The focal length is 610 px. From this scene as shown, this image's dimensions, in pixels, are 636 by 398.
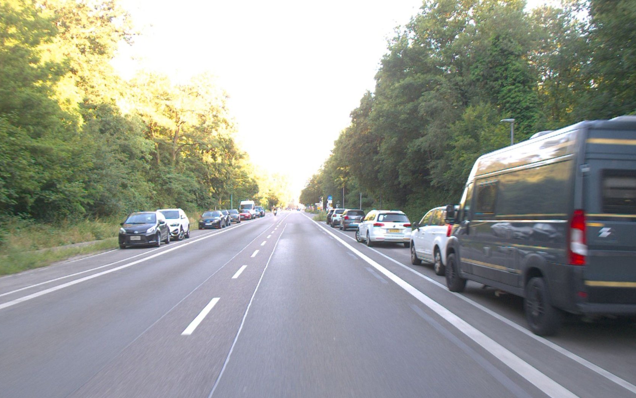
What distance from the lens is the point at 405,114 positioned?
1669 inches

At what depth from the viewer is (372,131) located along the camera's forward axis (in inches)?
1779

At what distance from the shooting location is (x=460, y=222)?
38.0ft

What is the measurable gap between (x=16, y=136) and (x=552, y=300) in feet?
82.8

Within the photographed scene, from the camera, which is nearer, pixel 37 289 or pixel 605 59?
pixel 37 289

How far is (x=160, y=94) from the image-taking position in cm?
6737

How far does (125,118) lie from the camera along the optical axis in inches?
2082

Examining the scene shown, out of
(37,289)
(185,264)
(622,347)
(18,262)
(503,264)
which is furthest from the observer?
(18,262)

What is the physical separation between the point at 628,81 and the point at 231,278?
17562 millimetres

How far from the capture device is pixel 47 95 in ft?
105

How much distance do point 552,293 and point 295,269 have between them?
28.1 ft

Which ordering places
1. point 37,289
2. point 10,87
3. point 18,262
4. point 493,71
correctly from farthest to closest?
point 493,71
point 10,87
point 18,262
point 37,289

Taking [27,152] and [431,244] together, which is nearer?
[431,244]

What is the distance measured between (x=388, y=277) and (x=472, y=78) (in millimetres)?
25830

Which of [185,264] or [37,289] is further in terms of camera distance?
[185,264]

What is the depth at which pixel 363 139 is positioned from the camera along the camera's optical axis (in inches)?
2203

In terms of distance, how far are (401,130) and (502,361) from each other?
3896 centimetres

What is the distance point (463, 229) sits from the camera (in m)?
11.3

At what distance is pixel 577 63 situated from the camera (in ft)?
74.2

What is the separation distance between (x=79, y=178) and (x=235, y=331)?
95.0 ft

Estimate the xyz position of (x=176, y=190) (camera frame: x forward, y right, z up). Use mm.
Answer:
(70294, -16331, 943)

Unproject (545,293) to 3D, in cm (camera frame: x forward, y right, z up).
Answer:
(764, 284, -112)

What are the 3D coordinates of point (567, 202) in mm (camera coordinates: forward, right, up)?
(7144, 2895, -40)
